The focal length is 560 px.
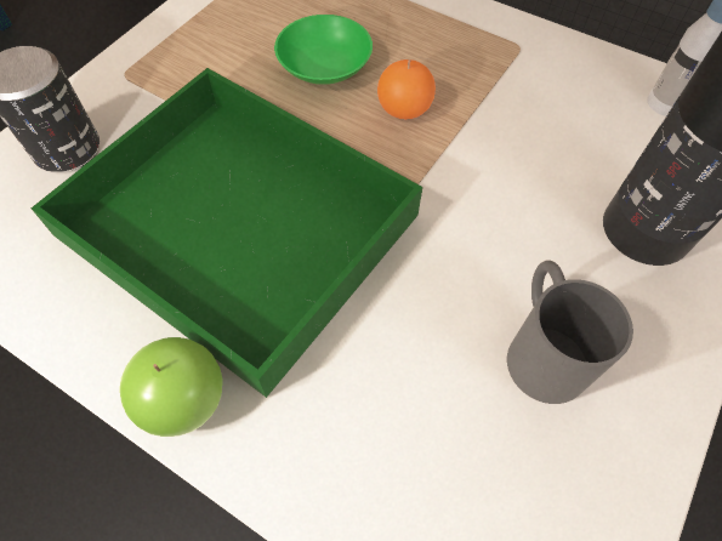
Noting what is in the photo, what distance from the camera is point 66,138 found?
22.57 inches

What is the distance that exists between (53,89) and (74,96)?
0.036 metres

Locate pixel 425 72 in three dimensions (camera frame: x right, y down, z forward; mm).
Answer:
(69, -213, 609)

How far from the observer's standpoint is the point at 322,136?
22.54 inches

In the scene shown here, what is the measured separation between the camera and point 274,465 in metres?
0.457

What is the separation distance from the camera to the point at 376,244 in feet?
1.688

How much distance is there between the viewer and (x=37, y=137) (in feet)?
1.829

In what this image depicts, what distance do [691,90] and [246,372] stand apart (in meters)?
0.407

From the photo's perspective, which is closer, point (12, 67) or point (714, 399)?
point (714, 399)

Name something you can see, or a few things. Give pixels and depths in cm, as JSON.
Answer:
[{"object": "tray", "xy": [233, 222], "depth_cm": 57.0}, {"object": "mug", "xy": [570, 329], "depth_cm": 50.2}, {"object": "bowl", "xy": [323, 49], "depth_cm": 70.3}, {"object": "bottle", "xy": [691, 52], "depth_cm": 59.3}]

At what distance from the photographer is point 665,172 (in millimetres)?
474

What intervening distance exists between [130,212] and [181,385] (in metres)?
0.236

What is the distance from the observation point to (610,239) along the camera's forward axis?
0.569 m

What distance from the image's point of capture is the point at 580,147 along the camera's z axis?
0.634 m

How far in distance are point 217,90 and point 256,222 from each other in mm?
174

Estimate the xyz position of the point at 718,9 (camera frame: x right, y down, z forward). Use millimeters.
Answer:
(347, -254, 557)
